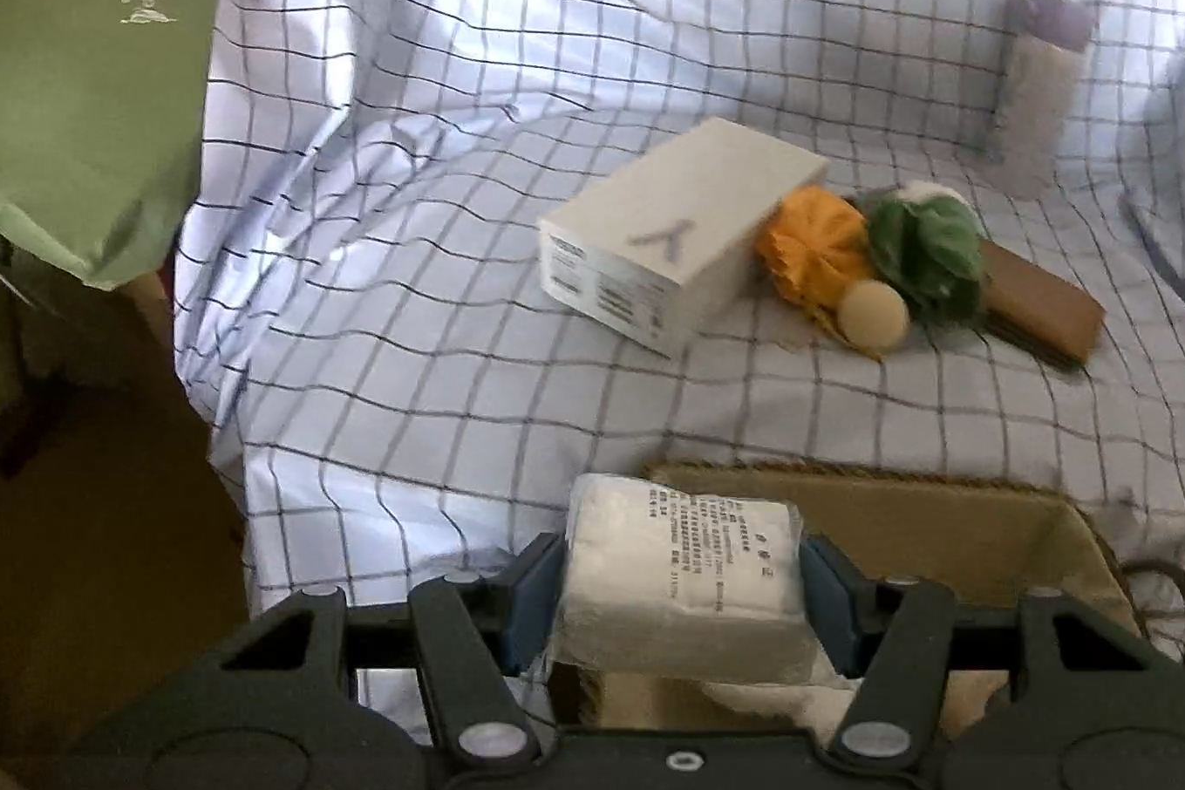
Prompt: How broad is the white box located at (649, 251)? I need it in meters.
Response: I'd estimate 0.097 m.

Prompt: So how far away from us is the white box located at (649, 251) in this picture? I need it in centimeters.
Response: Looks like 31.3 cm.

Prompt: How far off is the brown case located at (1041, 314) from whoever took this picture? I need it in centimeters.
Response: About 34.8 cm.

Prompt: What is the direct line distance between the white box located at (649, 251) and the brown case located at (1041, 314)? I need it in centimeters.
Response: I'd say 23.5 cm.

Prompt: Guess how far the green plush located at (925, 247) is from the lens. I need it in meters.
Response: Somewhere near 0.312 m.

